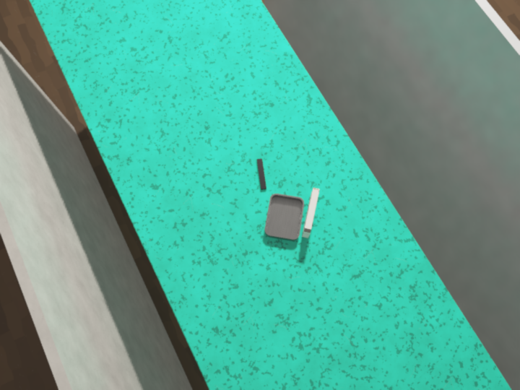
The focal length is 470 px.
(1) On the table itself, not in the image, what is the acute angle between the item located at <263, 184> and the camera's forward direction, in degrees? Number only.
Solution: 8
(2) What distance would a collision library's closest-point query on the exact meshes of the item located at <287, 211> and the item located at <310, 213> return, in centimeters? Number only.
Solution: 0.7
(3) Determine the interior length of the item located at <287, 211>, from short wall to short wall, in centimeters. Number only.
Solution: 9.8
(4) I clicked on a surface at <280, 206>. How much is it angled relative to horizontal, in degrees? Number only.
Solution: 0
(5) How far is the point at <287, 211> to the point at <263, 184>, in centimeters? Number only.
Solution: 9.1
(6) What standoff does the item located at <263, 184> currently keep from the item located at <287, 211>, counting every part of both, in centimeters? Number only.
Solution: 2.4
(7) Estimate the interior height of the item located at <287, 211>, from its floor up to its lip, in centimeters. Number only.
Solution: 1.6
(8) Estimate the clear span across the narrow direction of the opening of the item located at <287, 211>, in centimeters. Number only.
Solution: 7.5
